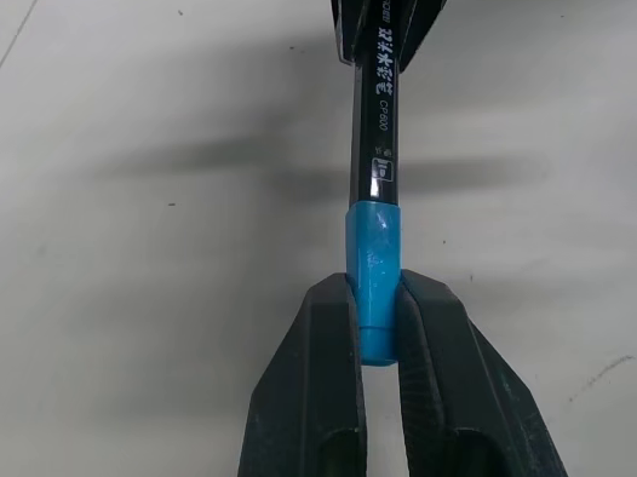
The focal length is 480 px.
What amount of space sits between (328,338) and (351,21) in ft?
0.252

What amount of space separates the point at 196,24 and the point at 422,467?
233 millimetres

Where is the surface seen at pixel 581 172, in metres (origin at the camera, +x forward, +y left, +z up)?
(0.159, -0.089, 0.022)

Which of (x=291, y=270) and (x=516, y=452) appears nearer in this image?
(x=516, y=452)

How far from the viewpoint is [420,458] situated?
0.228 ft

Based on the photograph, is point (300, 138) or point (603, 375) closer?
point (603, 375)

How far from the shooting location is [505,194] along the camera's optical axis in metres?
0.158

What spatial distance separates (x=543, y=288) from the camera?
0.458ft

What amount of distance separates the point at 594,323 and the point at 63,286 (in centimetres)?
17.1

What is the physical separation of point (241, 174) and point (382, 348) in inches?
4.27

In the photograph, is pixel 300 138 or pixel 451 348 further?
pixel 300 138

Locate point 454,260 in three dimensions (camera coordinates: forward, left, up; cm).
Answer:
(14.8, -4.3, -0.7)

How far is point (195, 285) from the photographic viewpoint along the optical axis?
0.159 meters

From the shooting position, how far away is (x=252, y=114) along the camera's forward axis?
0.197 meters

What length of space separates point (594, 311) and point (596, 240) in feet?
0.081

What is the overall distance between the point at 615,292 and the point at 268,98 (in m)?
0.145

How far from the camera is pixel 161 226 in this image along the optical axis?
6.87 inches

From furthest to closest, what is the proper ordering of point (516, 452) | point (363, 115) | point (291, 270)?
point (291, 270) → point (363, 115) → point (516, 452)

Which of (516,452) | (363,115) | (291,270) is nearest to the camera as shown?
(516,452)

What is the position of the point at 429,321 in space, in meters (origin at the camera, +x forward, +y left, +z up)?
(0.075, -0.018, -0.013)

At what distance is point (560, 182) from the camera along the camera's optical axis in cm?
15.8

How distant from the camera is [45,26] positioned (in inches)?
10.50

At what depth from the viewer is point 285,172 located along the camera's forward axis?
0.582 feet
